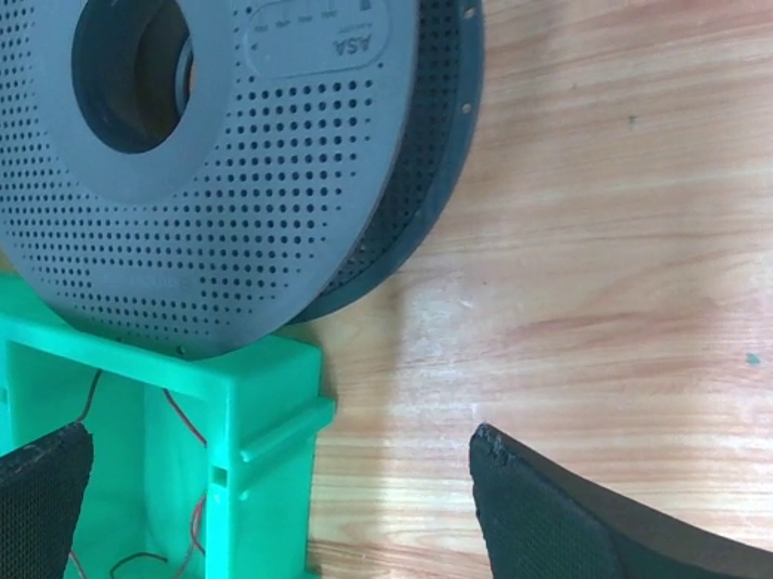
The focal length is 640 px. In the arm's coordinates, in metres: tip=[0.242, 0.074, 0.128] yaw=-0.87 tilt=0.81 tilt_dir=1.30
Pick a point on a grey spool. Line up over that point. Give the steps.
Grey spool: pixel (180, 214)
Going straight down, the gripper lands at: (442, 347)
Offset right in the picture: about -0.067 m
Offset up in the picture: about 0.050 m
Picture right, in the arm's axes = (cos(yaw), sin(yaw)) = (cos(-0.87), sin(-0.87)) = (0.645, -0.764)
Picture up, in the arm's axes = (-sin(yaw), cos(yaw)) = (0.764, 0.645)
Move = offset right * picture right + offset up * picture up = -0.067 * (0.645, -0.764) + 0.050 * (0.764, 0.645) = (-0.005, 0.083) m
Target = tip + move = (0.242, 0.074) + (-0.005, 0.083) = (0.237, 0.157) m
Distance to move = sqrt((-0.005)^2 + 0.083^2) = 0.083 m
Lined up to begin with (within 0.02 m)? 0.083 >= 0.02, so no
